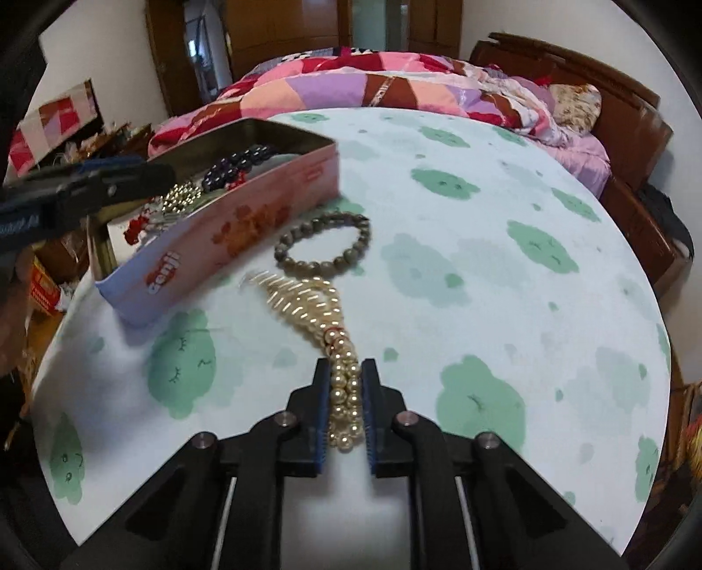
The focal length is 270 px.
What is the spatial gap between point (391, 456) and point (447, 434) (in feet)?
0.066

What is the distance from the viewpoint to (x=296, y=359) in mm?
130

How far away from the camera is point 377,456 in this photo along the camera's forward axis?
0.066 meters

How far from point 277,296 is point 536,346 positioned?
15.4 cm

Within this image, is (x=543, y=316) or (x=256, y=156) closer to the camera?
(x=543, y=316)

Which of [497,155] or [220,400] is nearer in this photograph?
[220,400]

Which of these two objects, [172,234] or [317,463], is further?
[172,234]

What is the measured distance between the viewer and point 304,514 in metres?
0.085

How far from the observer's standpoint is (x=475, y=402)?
0.112 m

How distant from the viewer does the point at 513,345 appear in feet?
0.415

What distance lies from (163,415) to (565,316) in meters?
0.247

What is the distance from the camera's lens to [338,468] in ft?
0.321

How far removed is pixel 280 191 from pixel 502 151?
0.284 metres

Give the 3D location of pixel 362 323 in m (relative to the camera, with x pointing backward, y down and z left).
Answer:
(-0.141, 0.013, -0.010)

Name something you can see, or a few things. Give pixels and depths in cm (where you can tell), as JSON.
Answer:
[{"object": "pink tin box", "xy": [228, 232], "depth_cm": 15.4}, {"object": "pearl necklace", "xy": [316, 302]}, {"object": "grey-brown bead bracelet", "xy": [322, 243]}]

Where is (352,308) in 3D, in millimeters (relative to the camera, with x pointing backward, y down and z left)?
(-147, 5, -5)

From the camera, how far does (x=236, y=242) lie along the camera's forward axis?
0.537 feet

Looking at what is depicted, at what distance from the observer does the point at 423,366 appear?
125 millimetres
